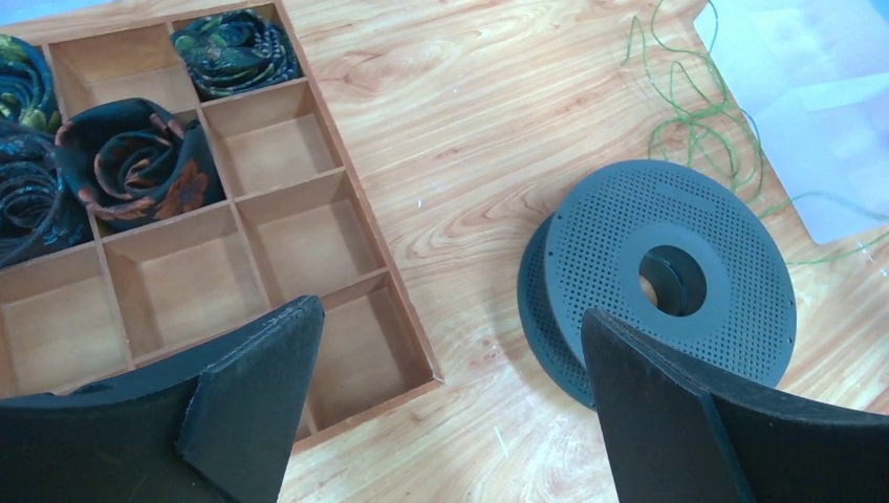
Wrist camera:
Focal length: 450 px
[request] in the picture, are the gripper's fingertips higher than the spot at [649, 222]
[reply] No.
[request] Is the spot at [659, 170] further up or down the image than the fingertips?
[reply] Up.
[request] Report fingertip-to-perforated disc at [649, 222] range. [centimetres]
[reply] About 24.7 centimeters.
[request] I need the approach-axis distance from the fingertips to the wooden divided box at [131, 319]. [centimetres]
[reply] About 6.9 centimeters.
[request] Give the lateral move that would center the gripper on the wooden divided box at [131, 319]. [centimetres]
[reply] Left: 20.8 centimeters.
